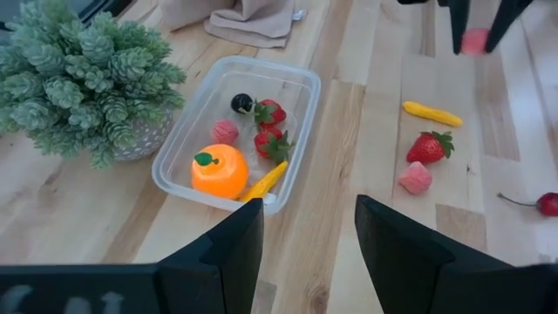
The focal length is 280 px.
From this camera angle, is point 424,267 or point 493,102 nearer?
point 424,267

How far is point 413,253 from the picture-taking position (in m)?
0.066

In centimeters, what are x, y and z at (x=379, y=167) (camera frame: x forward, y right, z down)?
(30.3, 10.5, 0.9)

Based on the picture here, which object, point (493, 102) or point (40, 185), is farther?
point (493, 102)

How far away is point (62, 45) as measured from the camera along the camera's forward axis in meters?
0.218

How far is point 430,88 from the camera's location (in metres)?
0.364

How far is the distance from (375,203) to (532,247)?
0.264 meters

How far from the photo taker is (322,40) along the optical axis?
16.42 inches

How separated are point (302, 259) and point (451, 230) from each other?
144mm

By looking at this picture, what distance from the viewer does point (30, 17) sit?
0.225m

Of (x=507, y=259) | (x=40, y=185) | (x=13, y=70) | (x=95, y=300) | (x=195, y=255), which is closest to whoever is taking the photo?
(x=95, y=300)

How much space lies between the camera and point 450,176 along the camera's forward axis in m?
0.296

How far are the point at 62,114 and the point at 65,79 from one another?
0.098ft

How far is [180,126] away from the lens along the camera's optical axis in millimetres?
268

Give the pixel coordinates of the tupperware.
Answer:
(296, 87)

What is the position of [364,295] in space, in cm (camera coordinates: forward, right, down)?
(23.7, 7.0, 11.4)

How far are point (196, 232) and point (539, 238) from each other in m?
0.321

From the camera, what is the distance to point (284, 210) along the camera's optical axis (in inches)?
10.94
